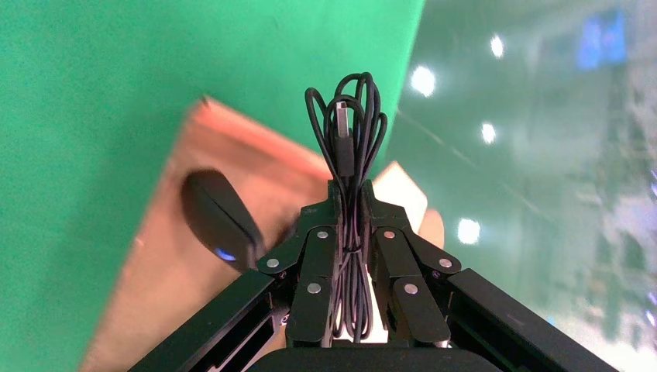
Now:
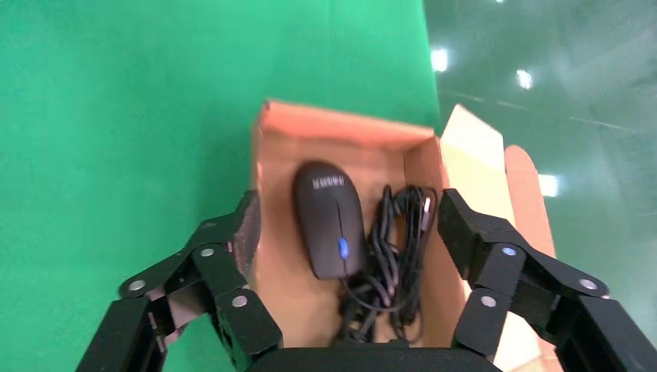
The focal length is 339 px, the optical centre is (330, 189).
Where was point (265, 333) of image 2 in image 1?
on the gripper
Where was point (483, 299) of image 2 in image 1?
on the gripper
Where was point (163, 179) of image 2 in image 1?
[57, 118]
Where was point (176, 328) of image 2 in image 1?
on the gripper
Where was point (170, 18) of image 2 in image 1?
out of view
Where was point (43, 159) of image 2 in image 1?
out of view
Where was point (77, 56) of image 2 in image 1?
out of view
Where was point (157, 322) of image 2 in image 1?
on the gripper
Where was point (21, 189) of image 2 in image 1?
out of view
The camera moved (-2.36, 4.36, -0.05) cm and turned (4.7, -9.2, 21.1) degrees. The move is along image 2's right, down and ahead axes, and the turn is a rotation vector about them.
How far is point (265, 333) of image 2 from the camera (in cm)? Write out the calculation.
In image 1: it moves with the camera, so can't triangulate
Depth by eye ≈ 7.7 cm
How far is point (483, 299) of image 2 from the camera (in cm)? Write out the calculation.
In image 1: it moves with the camera, so can't triangulate
Depth by eye ≈ 8.6 cm
